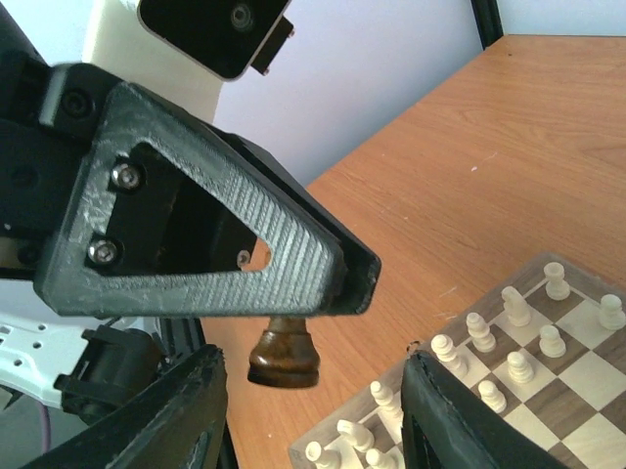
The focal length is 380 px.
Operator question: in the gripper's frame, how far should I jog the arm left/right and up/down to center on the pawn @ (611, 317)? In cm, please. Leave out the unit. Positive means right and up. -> +20.5, -10.2
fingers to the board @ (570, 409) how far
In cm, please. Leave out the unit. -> 24.4
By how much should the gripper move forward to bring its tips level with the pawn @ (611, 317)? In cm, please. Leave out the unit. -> 14.0
